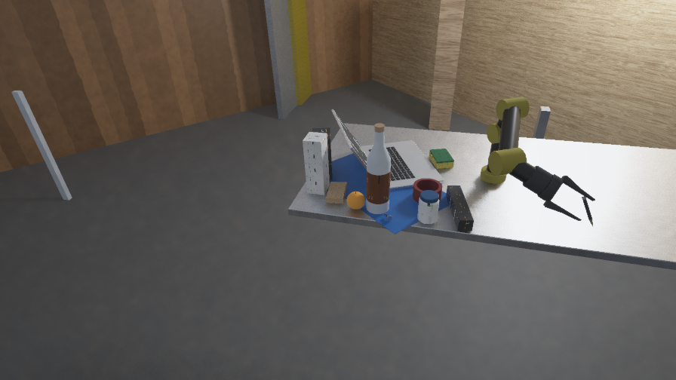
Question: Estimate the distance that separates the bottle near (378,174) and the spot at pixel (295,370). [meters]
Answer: ~1.11 m

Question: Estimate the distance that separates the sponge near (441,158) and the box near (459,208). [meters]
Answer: ~0.35 m

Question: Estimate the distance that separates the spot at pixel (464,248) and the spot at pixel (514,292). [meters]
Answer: ~0.41 m

